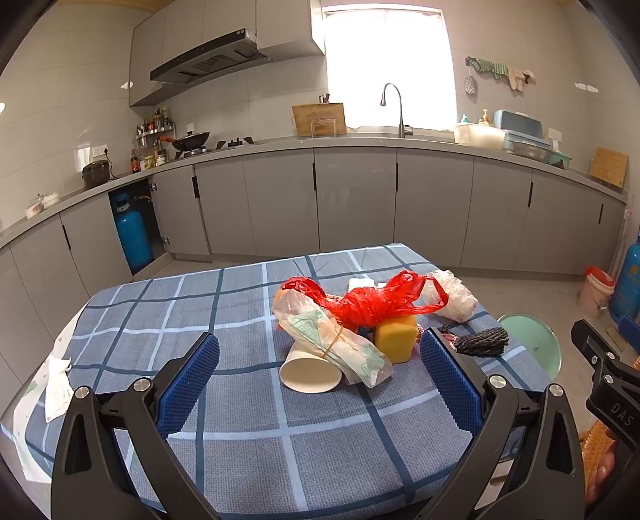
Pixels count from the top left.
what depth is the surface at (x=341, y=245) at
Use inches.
About 56.5 inches.
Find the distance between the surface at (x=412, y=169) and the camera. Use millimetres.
About 1134 millimetres.
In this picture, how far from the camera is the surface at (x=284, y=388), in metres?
About 0.288 metres.
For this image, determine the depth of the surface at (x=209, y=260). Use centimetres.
About 174.3 centimetres.
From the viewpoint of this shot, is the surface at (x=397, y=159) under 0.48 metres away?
No.
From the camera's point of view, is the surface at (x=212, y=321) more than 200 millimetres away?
Yes.
